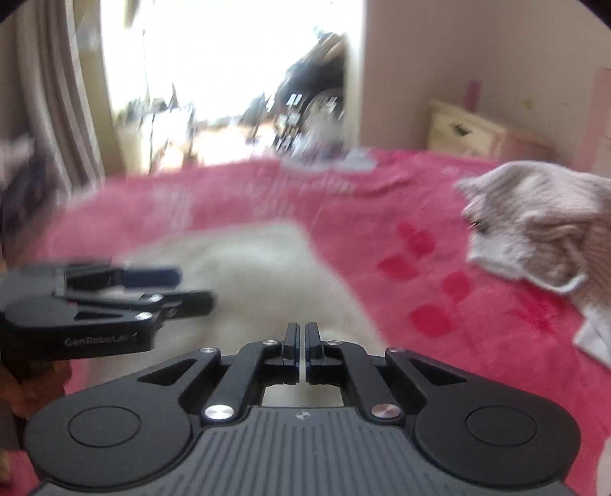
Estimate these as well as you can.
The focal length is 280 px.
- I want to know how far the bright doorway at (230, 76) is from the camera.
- 2502 millimetres.
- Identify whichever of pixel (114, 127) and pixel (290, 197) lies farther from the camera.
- Pixel (114, 127).
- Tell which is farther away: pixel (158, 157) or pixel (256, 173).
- Pixel (158, 157).
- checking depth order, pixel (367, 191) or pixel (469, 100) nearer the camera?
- Pixel (367, 191).
